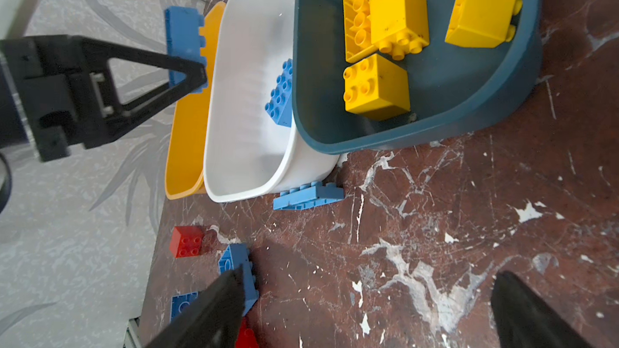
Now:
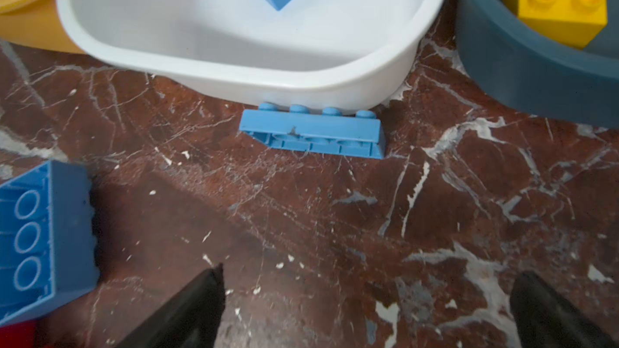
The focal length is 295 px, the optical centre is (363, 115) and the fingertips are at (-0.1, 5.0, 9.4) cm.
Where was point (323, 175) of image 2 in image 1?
[322, 218]
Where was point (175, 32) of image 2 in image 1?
[253, 166]
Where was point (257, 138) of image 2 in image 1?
[289, 209]
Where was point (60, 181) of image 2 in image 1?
[234, 253]
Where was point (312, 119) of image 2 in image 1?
[295, 194]
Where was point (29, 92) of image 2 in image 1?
[224, 213]
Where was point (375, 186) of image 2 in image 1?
[343, 216]
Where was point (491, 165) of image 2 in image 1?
[390, 185]
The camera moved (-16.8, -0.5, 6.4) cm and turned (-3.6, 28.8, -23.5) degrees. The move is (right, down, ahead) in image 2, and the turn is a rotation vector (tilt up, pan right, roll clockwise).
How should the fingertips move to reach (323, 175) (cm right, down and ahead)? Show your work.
Match in image 1: (322, 218)
Lens distortion: small
Without the rotation = (322, 218) rotated by (3.6, -28.8, 23.5) degrees = (102, 156)
Disparity in x = 102 − 323 = -221 px
Pixels from centre = 102 − 363 = -261 px
Depth = (focal length × move right − pixels from centre × move ahead) / disparity = (295 × (-16.8) − (-261) × 6.4) / (-221) = (-4956 − (-1670.4)) / (-221) = -3285.6 / (-221) = 14.9 cm
Right of the camera = (x − centre x) × depth / focal length = (323 − 363) × 14.9 / 295 = -2.0 cm
Down from the camera = (y − centre y) × depth / focal length = (175 − 115) × 14.9 / 295 = 3.0 cm
Offset = (right, down, depth) − fingertips = (-2.0, 3.0, 14.9) − (-0.1, 5.0, 9.4) = (-1.9, -2.0, 5.5) cm
Would the fingertips close on that exact spot? no
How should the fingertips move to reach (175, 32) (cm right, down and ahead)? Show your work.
Match in image 1: (253, 166)
Lens distortion: small
Without the rotation = (253, 166) rotated by (3.6, -28.8, 23.5) degrees = (12, 57)
Disparity in x = 12 − 175 = -163 px
Pixels from centre = 12 − 363 = -351 px
Depth = (focal length × move right − pixels from centre × move ahead) / disparity = (295 × (-16.8) − (-351) × 6.4) / (-163) = (-4956 − (-2246.4)) / (-163) = -2709.6 / (-163) = 16.6 cm
Right of the camera ≈ -10.6 cm
Down from the camera ≈ -4.4 cm
Offset = (right, down, depth) − fingertips = (-10.6, -4.4, 16.6) − (-0.1, 5.0, 9.4) = (-10.5, -9.4, 7.2) cm
Would the fingertips close on that exact spot? no
